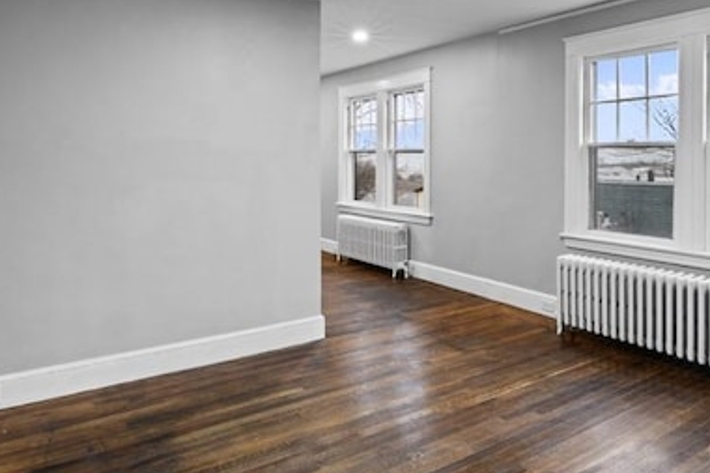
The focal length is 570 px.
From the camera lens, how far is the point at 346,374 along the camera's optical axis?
3.72 metres

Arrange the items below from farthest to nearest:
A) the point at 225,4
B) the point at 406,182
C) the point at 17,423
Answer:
the point at 406,182, the point at 225,4, the point at 17,423

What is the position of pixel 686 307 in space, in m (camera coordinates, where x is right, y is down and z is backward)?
(2.15, 0.45, -3.61)

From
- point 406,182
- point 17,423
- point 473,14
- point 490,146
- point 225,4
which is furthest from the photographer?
point 406,182

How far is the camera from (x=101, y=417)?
3216 millimetres

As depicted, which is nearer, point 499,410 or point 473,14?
point 499,410

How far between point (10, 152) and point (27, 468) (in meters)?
1.62

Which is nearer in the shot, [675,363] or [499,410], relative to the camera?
[499,410]

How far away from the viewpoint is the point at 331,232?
8.06 m

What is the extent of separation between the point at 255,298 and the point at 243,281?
15 centimetres

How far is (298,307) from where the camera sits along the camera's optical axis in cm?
429

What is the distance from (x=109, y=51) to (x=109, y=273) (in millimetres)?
1332

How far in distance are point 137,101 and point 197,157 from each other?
1.63 ft

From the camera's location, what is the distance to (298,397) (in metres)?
3.41

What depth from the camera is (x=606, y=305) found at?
410 cm

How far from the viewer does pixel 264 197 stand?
4071 mm

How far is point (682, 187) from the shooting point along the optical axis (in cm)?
385

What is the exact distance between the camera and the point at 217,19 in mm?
3727

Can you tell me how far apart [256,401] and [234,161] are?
1555mm

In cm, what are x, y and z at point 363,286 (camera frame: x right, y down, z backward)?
(10, 51, -609)

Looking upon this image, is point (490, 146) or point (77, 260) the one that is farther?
point (490, 146)

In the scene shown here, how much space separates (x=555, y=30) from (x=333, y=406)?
137 inches

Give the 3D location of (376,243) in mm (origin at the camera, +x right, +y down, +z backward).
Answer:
(265, 71, -6698)
